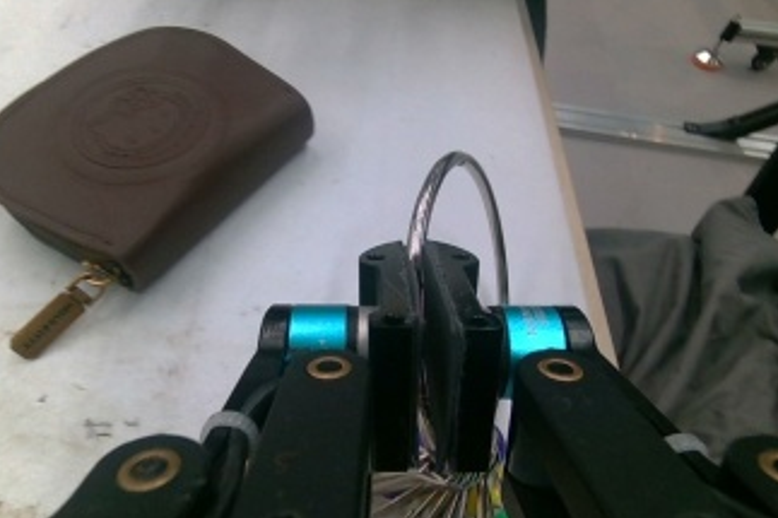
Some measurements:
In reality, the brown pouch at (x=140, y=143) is 10.3 cm wide.
